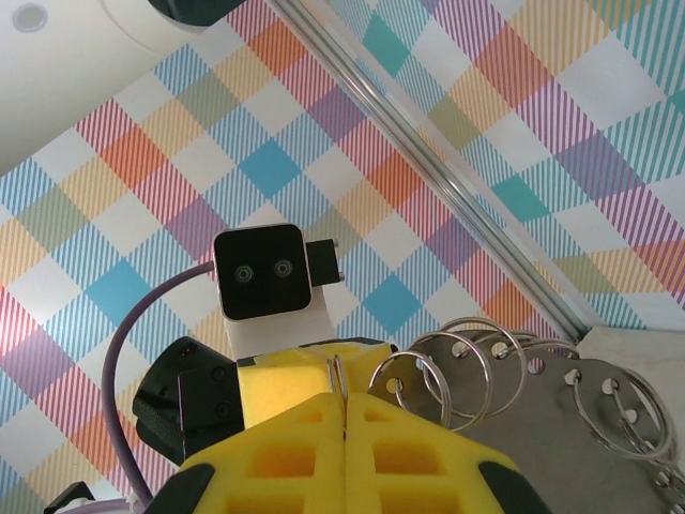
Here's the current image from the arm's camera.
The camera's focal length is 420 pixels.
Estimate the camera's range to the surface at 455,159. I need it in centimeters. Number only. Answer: 78.7
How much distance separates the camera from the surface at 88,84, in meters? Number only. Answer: 2.112
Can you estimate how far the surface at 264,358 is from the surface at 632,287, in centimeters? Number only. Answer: 70.4
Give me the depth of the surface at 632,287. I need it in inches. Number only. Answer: 25.9
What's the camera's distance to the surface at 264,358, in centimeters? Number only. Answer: 15.5
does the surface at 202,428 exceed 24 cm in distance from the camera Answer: no
